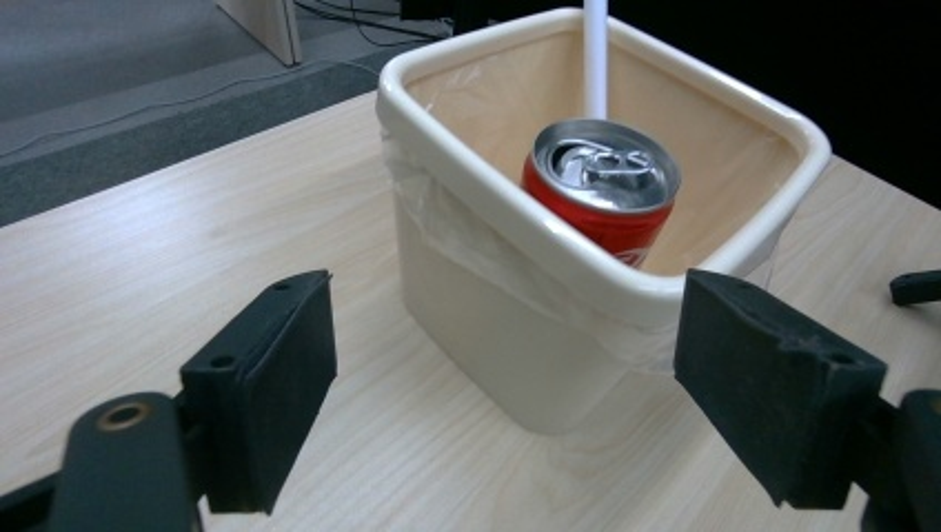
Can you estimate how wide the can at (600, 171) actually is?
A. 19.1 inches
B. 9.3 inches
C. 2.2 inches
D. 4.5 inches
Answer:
C
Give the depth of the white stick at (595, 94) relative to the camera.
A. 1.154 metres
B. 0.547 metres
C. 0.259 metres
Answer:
C
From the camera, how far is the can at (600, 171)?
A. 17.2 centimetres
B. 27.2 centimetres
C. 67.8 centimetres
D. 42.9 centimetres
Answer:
A
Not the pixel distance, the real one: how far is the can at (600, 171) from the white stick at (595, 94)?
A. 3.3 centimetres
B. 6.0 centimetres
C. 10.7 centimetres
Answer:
C
